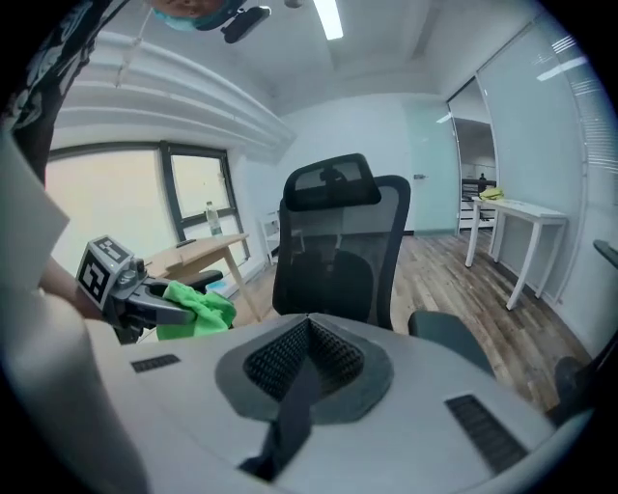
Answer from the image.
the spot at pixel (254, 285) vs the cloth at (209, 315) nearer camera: The cloth at (209, 315).
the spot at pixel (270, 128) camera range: 1.78 m.
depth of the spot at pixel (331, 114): 2.04 m.
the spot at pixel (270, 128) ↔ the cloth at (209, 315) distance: 2.39 m.
